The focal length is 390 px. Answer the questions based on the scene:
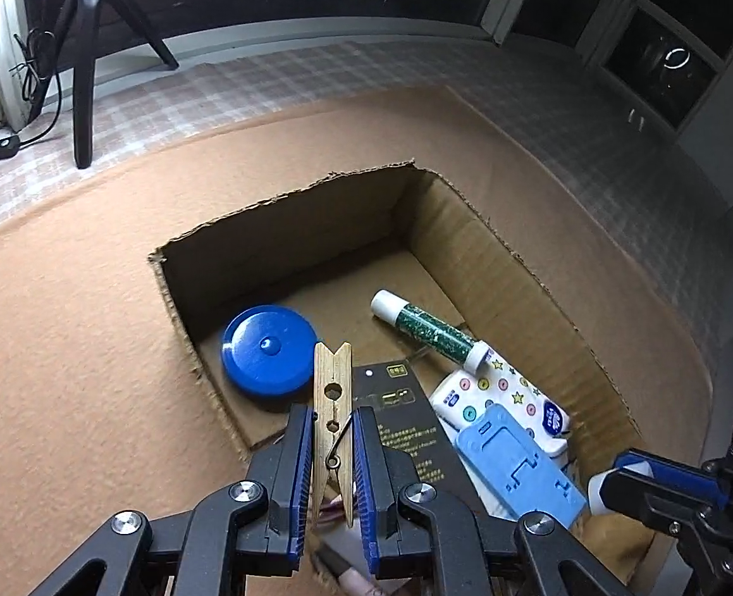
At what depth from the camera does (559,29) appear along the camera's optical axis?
910 millimetres

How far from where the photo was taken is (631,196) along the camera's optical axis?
48.1 cm

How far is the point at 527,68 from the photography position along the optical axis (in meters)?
0.673

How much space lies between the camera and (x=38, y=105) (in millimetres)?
251

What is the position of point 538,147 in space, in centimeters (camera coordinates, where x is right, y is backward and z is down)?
(22.8, -44.9, -19.8)

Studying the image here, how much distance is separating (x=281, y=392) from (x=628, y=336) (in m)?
0.316

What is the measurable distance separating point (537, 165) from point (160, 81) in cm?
43.9

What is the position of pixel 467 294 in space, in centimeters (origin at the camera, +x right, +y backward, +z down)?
(6.5, -24.3, -0.2)

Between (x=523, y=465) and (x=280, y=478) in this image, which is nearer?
(x=280, y=478)

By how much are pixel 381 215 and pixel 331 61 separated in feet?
1.044

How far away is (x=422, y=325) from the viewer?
0.208 meters

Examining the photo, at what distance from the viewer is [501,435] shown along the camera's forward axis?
6.87 inches

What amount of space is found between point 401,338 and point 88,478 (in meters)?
0.194

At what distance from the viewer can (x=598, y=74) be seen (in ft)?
3.290

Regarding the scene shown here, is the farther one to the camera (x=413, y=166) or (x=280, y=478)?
(x=413, y=166)

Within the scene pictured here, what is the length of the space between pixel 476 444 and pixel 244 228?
0.152 metres

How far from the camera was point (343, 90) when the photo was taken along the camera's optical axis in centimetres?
39.3

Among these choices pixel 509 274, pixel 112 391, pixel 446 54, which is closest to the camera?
pixel 112 391

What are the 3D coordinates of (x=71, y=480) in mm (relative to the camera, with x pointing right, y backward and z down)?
(-148, -139, 93)

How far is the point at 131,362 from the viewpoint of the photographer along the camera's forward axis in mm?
183

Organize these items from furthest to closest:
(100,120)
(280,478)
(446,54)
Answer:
(446,54) → (100,120) → (280,478)

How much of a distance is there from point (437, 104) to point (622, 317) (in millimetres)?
312

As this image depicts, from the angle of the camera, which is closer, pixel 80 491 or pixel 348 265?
pixel 80 491
